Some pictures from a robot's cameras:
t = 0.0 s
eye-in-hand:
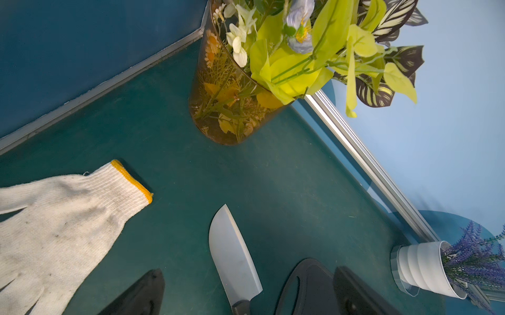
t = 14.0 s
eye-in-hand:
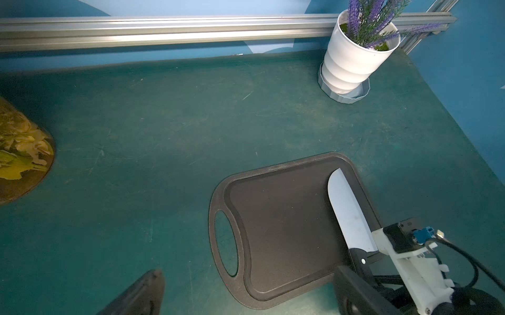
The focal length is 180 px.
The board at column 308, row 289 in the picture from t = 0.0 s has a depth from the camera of 351 millimetres.
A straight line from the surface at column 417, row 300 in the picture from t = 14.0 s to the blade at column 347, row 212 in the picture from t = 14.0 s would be 139 millimetres long.
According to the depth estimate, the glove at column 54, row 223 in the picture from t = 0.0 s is 201 millimetres from the camera.
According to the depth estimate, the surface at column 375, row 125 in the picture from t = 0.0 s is 432 millimetres from the camera.
